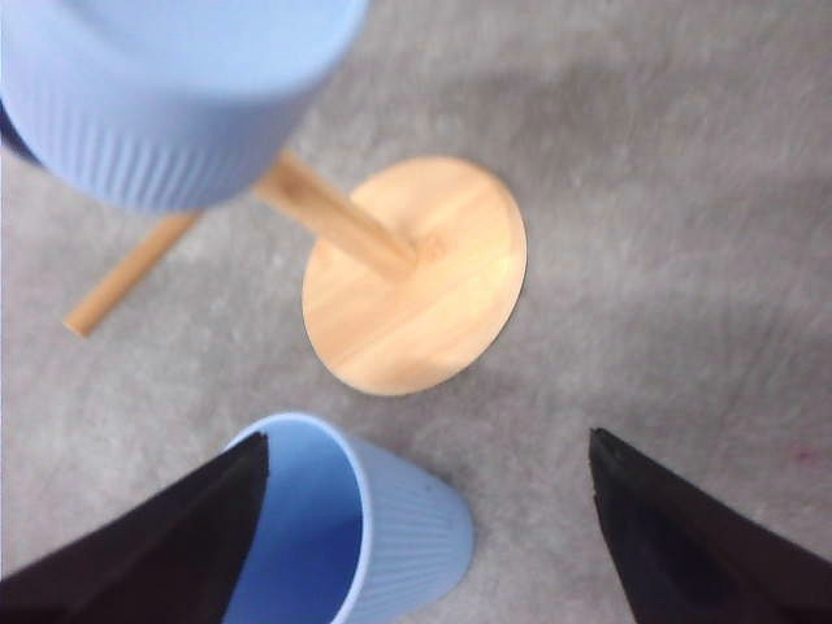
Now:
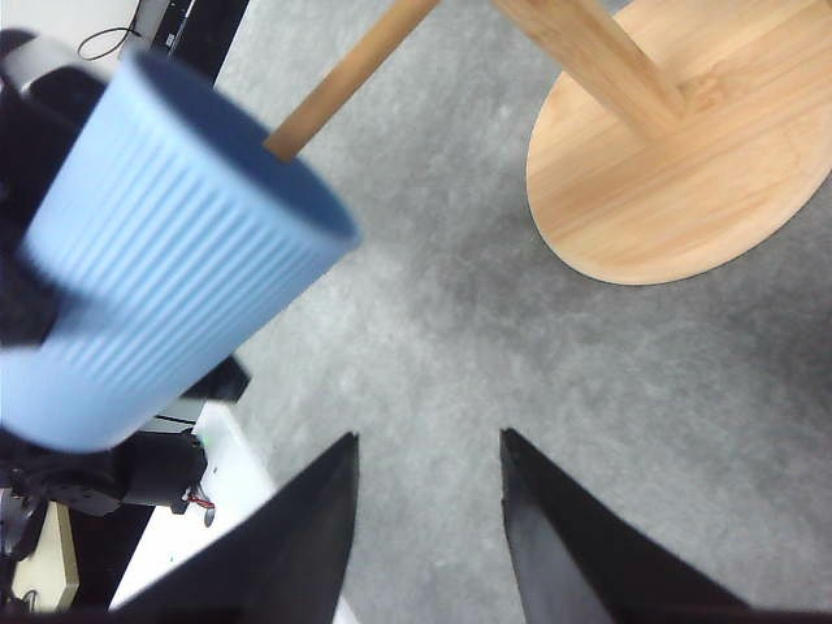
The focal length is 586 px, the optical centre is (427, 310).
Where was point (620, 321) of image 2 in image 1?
[396, 427]
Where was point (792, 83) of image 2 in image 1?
[484, 240]
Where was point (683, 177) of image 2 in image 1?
[424, 309]
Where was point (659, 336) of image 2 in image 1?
[426, 433]
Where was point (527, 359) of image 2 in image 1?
hidden
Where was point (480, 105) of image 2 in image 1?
[254, 255]
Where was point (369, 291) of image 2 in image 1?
[158, 437]
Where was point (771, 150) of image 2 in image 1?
[478, 286]
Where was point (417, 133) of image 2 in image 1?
[195, 280]
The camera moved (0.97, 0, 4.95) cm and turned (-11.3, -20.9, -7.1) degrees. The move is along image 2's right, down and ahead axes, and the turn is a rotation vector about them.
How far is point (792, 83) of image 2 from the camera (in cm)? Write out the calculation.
Same point in image 1: (484, 240)
Lens distortion: small
With the camera's turn undone = (484, 240) rotated by (11.3, 20.9, 7.1) degrees = (746, 125)
Shift in x = 746 − 792 = -46 px
Pixels from centre = 746 − 427 = 319 px
Depth = (focal length × move right − pixels from centre × move ahead) / shift = (586 × 0.97 − 319 × 4.95) / (-46) = (568.42 − 1579.05) / (-46) = -1010.63 / (-46) = 22.0 cm
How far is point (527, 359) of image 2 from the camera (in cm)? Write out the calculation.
Same point in image 1: hidden, so can't triangulate
Estimated depth ≈ 30.0 cm
